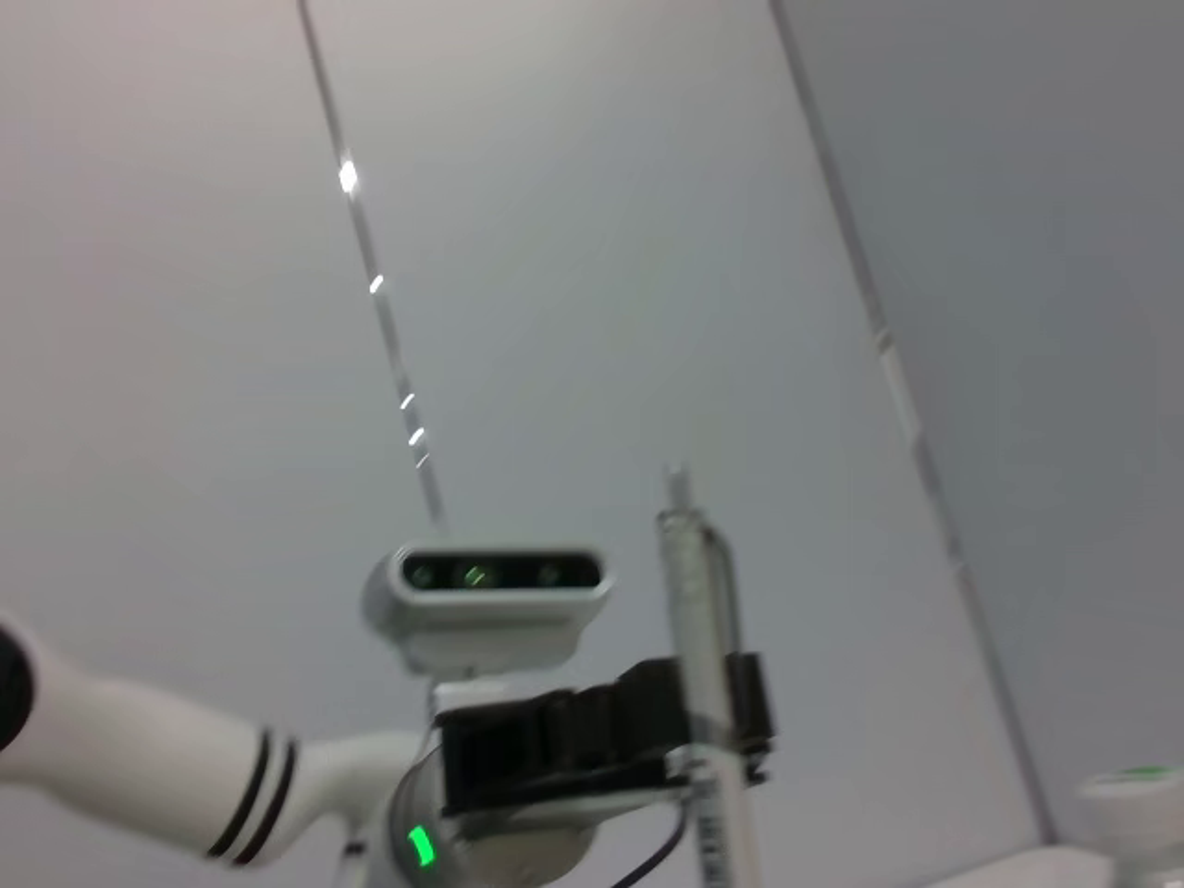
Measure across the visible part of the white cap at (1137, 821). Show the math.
Actual span ≈ 2.4 cm
Edges: (1129, 771), (1143, 851)
Span in pixels = √((1143 - 1129)² + (851 - 771)²) = 81 px
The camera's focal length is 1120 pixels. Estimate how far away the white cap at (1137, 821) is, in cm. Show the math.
Distance from the camera = focal length × actual span / span in pixels = 1120 × 2.4 / 81 = 33.2 cm
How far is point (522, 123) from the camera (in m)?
0.918
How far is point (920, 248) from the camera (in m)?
0.859
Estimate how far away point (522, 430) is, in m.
0.870
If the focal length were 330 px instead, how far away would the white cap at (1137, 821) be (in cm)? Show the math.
Distance from the camera = focal length × actual span / span in pixels = 330 × 2.4 / 81 = 9.8 cm
